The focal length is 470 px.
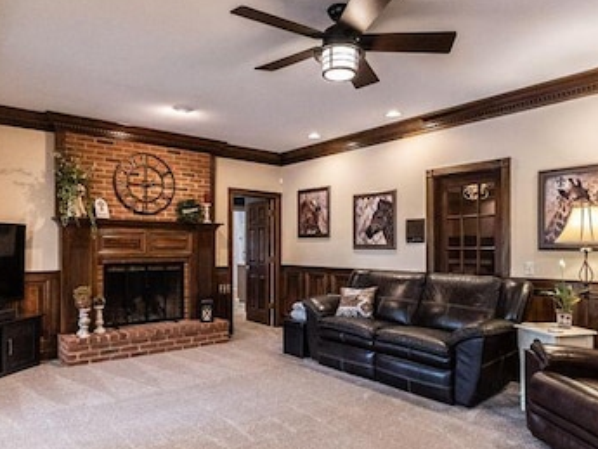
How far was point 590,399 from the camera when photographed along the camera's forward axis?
7.98 ft

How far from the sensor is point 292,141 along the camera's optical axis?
6.63 meters

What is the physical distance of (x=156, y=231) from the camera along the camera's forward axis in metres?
5.90

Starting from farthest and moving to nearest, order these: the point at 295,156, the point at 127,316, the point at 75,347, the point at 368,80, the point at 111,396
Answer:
the point at 295,156
the point at 127,316
the point at 75,347
the point at 111,396
the point at 368,80

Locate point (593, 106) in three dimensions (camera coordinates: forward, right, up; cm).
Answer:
(403, 252, 100)

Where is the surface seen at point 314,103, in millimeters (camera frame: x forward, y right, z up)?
(4851, 162, 1217)

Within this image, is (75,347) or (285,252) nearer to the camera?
(75,347)

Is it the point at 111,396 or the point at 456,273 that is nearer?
the point at 111,396

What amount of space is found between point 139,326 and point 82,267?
938mm

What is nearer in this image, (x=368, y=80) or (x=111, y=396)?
(x=368, y=80)

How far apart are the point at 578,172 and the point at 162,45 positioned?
3.56 metres

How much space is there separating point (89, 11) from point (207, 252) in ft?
12.1

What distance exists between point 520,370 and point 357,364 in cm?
141

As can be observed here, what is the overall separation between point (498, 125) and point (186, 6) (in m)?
3.25

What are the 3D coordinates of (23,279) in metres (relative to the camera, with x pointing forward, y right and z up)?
(4.91, -2.84, -0.58)

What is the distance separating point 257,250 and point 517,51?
5.21m

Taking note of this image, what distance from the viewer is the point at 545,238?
4.28 meters

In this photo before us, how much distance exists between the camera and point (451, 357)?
3.67 metres

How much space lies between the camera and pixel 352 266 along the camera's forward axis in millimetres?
6291

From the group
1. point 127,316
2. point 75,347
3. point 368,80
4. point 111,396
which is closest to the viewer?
point 368,80

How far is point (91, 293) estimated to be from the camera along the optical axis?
525 centimetres

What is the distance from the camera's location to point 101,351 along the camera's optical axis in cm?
499

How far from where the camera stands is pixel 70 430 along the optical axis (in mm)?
3105
